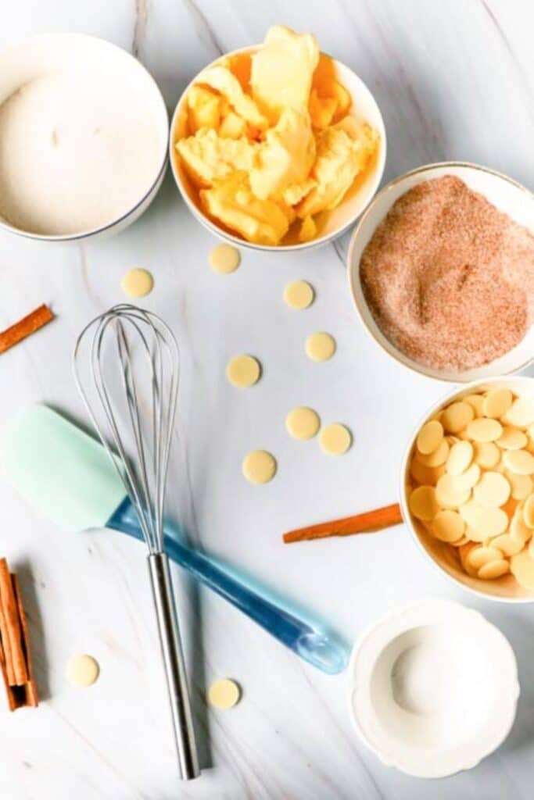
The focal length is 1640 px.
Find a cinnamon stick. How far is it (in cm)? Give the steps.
Pixel: (26, 645)
Edges: (16, 575), (34, 706)
Size in pixels = √((34 - 16)² + (706 - 575)²) = 132 px
Physical size ≈ 7.2 cm
Distance = focal length × physical size / size in pixels = 1640 × 7.2 / 132 = 89.5 cm
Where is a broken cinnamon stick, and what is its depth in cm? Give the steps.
Pixel: (348, 526)
Edges: (284, 538), (401, 514)
Size in pixels = √((401 - 284)² + (538 - 514)²) = 119 px
Physical size ≈ 6.6 cm
Distance = focal length × physical size / size in pixels = 1640 × 6.6 / 119 = 91.0 cm
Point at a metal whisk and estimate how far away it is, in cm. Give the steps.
Pixel: (146, 428)
Edges: (118, 306), (191, 776)
Size in pixels = √((191 - 118)² + (776 - 306)²) = 476 px
Physical size ≈ 26.4 cm
Distance = focal length × physical size / size in pixels = 1640 × 26.4 / 476 = 91.0 cm
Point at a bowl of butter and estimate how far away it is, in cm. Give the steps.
Pixel: (277, 144)
Edges: (216, 233), (336, 61)
Size in pixels = √((336 - 216)² + (233 - 61)²) = 210 px
Physical size ≈ 11.1 cm
Distance = focal length × physical size / size in pixels = 1640 × 11.1 / 210 = 86.7 cm
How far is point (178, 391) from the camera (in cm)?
91.0
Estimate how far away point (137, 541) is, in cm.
90.3
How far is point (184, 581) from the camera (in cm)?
90.2
